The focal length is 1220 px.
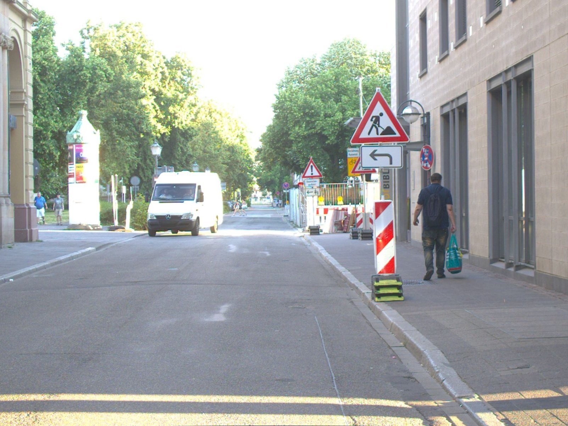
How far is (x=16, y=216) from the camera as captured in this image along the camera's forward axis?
33475 mm

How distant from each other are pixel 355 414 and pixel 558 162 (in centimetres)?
933

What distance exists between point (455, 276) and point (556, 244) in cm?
368

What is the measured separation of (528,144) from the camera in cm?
1990

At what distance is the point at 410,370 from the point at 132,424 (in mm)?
3718

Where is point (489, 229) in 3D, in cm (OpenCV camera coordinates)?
(385, 31, 2283)

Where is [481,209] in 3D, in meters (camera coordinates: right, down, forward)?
(3.86, -0.06, 23.77)

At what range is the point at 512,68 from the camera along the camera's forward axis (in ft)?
66.9

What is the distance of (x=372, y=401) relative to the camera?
936 centimetres

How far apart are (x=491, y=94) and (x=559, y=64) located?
550 centimetres

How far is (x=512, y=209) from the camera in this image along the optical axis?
71.3ft

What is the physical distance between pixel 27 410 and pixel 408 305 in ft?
28.1

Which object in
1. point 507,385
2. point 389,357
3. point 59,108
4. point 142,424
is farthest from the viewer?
point 59,108

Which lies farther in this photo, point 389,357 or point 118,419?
point 389,357

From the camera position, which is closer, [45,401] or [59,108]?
[45,401]

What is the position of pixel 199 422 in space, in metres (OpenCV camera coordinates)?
(-0.58, 1.43, 8.37)

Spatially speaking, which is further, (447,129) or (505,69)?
(447,129)

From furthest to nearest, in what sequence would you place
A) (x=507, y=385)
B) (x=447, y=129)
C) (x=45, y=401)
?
(x=447, y=129), (x=507, y=385), (x=45, y=401)

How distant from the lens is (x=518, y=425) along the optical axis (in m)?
8.27

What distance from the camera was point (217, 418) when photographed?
27.6 feet

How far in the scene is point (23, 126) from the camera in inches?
1460

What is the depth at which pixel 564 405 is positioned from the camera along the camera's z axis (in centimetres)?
881

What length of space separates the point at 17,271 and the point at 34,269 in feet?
1.78
